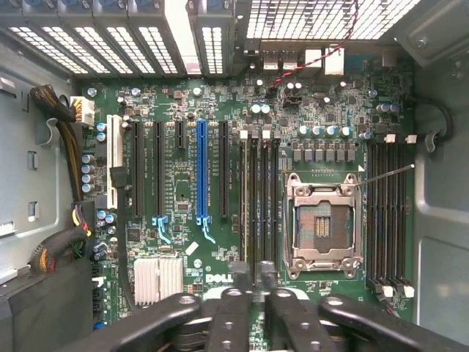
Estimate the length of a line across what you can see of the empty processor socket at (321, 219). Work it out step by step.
Real size ~ 8.3 cm
Endpoints: (321, 184), (322, 270)
Size in the image = sqrt((322 - 321)**2 + (270 - 184)**2) = 86 px
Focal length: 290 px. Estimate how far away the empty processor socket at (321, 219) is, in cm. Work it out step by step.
Depth = focal length * real size / size in the image = 290 * 8.3 / 86 = 28.0 cm
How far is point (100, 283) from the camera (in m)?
0.273
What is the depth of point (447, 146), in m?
0.247
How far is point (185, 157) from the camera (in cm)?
27.7
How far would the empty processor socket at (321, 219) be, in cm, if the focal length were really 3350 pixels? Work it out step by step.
Depth = focal length * real size / size in the image = 3350 * 8.3 / 86 = 323.3 cm
